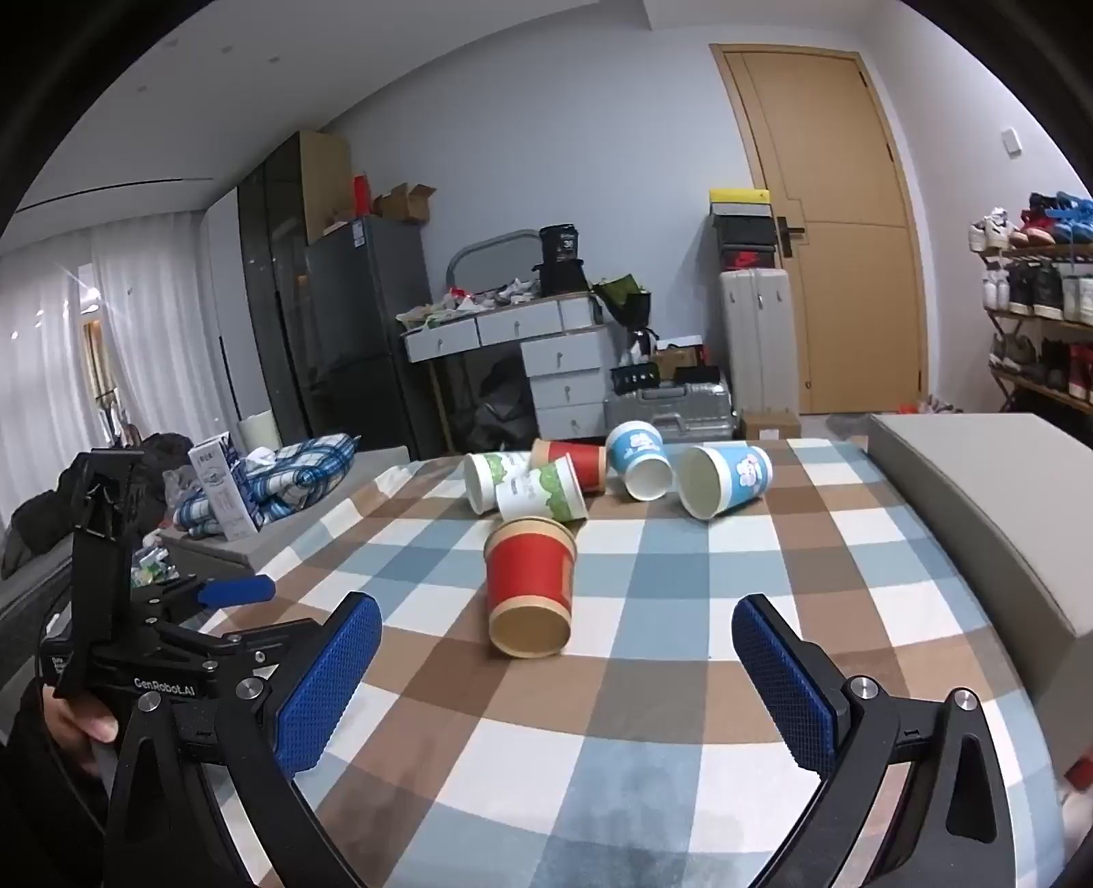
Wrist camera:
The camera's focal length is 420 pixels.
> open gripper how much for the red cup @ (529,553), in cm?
6cm wide.
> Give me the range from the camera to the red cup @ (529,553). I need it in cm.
Its depth is about 28cm.
